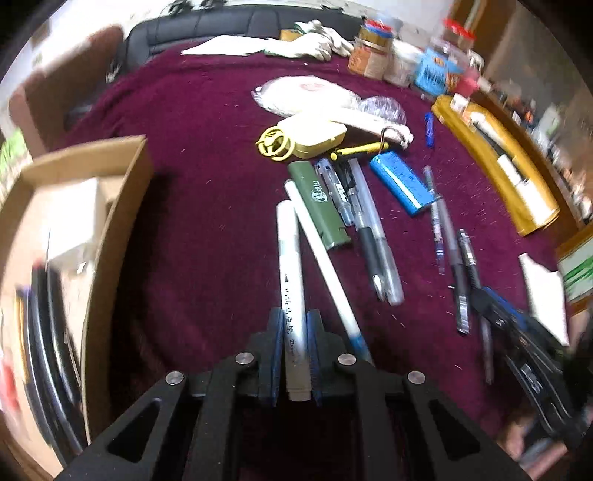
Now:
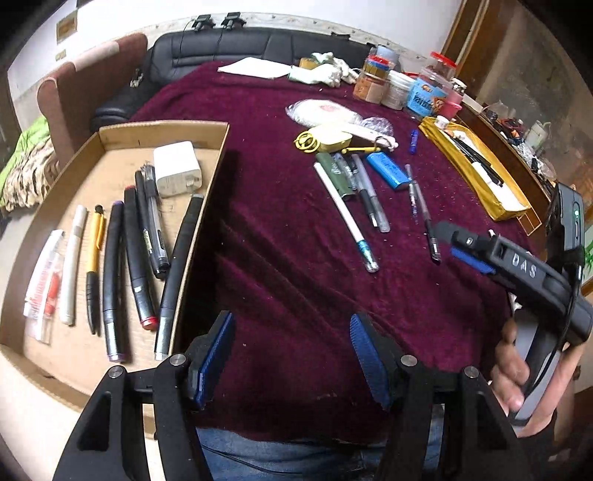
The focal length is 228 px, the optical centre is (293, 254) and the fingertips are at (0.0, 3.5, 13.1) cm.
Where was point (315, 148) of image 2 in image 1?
[288, 153]
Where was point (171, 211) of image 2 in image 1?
[78, 299]
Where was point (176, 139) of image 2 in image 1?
[91, 170]
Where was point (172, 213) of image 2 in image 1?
[79, 302]
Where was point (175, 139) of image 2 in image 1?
[89, 170]
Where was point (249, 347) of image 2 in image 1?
out of view
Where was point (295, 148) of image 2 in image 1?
[259, 154]
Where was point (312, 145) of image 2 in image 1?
[284, 148]
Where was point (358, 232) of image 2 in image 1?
[352, 318]
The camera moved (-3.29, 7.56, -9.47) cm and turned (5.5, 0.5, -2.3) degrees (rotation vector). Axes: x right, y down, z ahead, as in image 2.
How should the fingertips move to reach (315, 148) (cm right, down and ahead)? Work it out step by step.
In image 1: (288, 153)
Lens distortion: too large to triangulate
Depth by eye ≈ 28.1 cm
Right of the camera ≈ 2.9 cm
Down from the camera ≈ -14.3 cm
Offset = (right, down, depth) - fingertips = (2.9, -14.3, 28.1) - (0.0, 3.5, 13.1) = (2.9, -17.8, 15.0) cm
Between the fingers? no
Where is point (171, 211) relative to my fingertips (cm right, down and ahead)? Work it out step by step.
In image 1: (78, 299)
Lens distortion: too large to triangulate
Depth by eye ≈ 19.0 cm
Right of the camera ≈ -11.5 cm
Down from the camera ≈ -4.1 cm
Offset = (right, down, depth) - fingertips = (-11.5, -4.1, 19.0) - (0.0, 3.5, 13.1) = (-11.5, -7.6, 5.9) cm
Between the fingers? no
